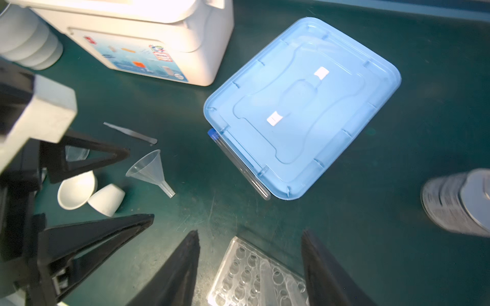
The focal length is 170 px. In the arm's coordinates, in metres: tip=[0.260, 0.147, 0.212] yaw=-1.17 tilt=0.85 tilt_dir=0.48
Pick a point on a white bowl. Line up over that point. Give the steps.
White bowl: pixel (77, 187)
Spot straight below the gripper: (255, 220)
Offset right in the image ≈ -0.322 m
Offset up in the image ≈ 0.053 m
Image right, in the arm's axes = (cos(yaw), sin(yaw)) = (cos(-1.17), sin(-1.17)) = (0.390, -0.921)
Image up, in the arm's axes = (-sin(yaw), cos(yaw)) = (0.921, 0.390)
Move = offset right × image right + offset up × image up = -0.322 × (0.390, -0.921) + 0.053 × (0.921, 0.390) = (-0.077, 0.317) m
Goal = tip + move = (0.260, 0.147) + (-0.077, 0.317) = (0.183, 0.464) m
Length of the move = √((-0.077)² + 0.317²) = 0.326 m
Lined up before the move (within 0.02 m)? 0.326 ≥ 0.02, so no
